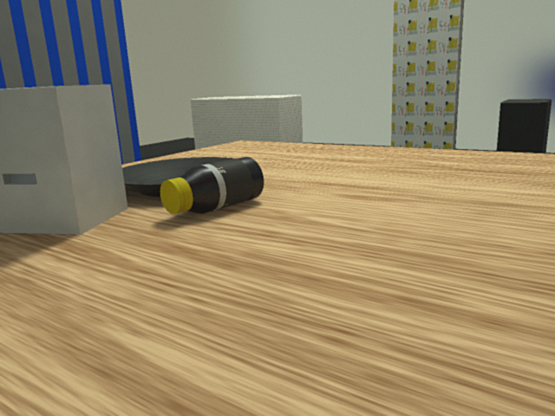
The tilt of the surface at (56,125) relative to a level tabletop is 89°.
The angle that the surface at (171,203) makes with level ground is 90°.
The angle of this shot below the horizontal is 16°.
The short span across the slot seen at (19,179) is 0.9 cm.
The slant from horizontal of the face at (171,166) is 29°.
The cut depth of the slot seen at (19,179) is 0.8 cm.
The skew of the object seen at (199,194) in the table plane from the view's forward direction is 44°.
